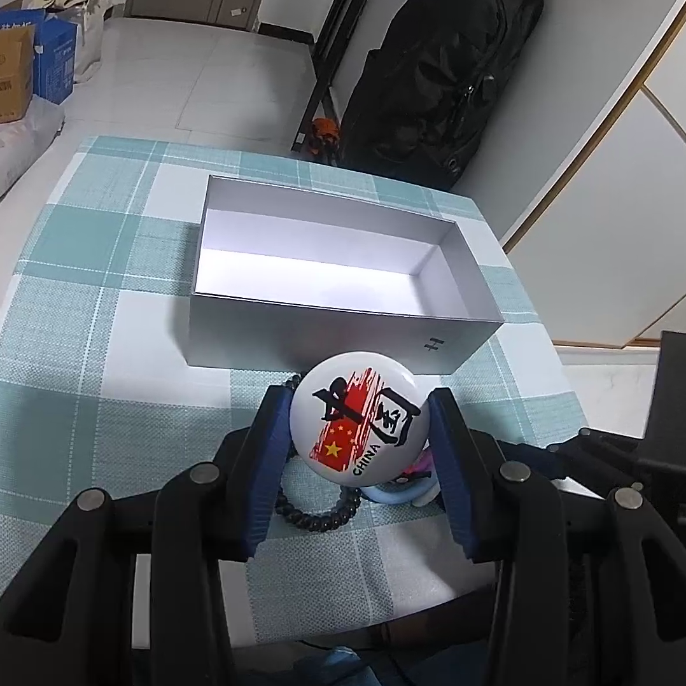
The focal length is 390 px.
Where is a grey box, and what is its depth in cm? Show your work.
Pixel: (300, 279)
Opposite edges: (194, 269), (496, 306)
Span in the image = √((496 - 194)² + (306 - 269)²) = 304 px
Physical span ≈ 20.0 cm
Distance = focal length · physical span / span in the image = 390 · 20.0 / 304 = 25.7 cm
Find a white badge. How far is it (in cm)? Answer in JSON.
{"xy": [359, 413], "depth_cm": 10.9}
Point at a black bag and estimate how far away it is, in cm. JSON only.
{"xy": [427, 91], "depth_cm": 47.9}
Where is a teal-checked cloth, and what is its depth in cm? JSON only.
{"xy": [88, 393], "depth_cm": 16.6}
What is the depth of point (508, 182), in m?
0.517
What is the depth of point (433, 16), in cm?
43.7
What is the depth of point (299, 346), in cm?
20.9
